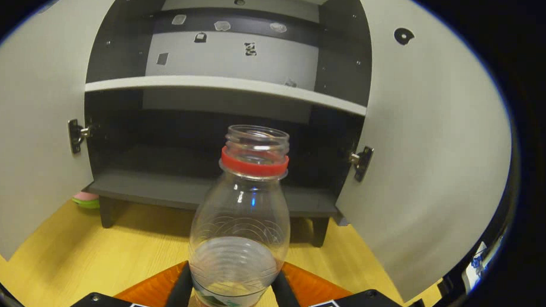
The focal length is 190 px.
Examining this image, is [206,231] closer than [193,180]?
Yes

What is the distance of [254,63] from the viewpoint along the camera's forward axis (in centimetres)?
48.0

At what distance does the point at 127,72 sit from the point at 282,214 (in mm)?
481

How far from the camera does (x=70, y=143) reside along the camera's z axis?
0.499ft

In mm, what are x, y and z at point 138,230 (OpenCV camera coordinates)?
(-263, 173, 276)

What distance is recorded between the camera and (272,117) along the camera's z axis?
51.8cm

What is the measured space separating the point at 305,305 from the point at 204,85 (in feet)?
0.872

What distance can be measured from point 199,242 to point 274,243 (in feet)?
0.129

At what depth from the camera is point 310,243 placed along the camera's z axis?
373 mm

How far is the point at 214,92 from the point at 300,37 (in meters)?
0.336

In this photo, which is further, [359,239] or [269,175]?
[359,239]

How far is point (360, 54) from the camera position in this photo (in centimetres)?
29.9

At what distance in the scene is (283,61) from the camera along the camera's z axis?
1.618 ft

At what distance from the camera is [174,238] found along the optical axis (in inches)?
11.54

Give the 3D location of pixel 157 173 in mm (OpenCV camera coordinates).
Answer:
(-215, 40, 306)

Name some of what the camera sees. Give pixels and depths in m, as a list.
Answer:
- wooden table [90,260]: 0.157 m

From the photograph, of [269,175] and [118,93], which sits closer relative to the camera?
[269,175]

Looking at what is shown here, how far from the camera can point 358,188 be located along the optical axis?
0.273 meters
